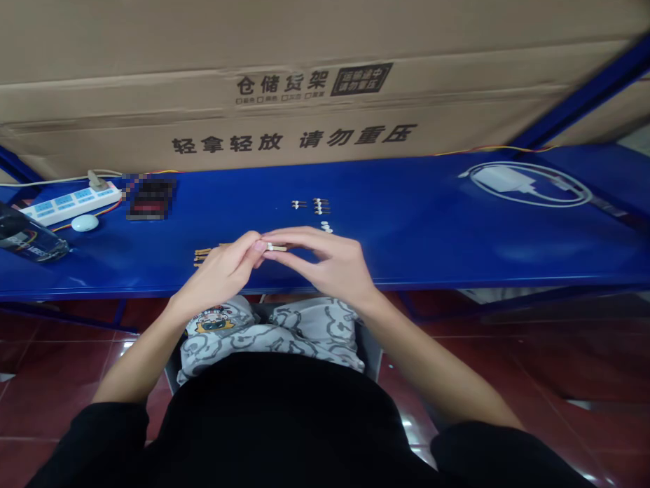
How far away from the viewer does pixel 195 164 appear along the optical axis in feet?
1.471

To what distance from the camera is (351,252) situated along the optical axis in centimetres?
25.9

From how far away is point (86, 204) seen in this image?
299mm

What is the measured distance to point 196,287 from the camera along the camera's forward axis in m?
0.220

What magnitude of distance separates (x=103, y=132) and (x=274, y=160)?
0.363 metres

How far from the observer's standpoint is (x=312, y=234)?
259 millimetres

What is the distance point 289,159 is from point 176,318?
49.1 centimetres

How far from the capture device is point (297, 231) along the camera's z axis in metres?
0.261

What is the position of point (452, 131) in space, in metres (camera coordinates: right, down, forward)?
(0.235, -0.304, 0.615)

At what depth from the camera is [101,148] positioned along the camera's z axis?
1.063ft

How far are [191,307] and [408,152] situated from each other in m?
0.637

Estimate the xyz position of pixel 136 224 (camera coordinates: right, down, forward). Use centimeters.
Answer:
(-34.7, -5.3, 33.4)

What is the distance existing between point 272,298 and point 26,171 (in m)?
0.947

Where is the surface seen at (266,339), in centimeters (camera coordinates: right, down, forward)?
(-11.7, 27.3, 47.7)

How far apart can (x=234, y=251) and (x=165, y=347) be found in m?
0.179

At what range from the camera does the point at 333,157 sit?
56.3 centimetres

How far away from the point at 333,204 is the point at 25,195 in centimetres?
73.0

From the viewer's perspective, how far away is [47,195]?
0.328 m
